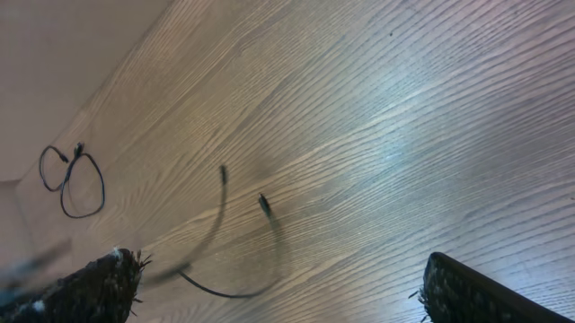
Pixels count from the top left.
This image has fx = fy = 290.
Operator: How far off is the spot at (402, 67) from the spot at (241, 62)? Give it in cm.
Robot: about 25.5 cm
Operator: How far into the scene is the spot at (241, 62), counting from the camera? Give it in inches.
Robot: about 19.2 in
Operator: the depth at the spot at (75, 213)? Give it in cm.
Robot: about 78.4 cm
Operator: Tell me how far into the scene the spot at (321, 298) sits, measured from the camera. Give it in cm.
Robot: about 47.2 cm
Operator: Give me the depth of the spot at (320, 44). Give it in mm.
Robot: about 422 mm
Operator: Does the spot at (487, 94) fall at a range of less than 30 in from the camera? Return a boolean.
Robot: true
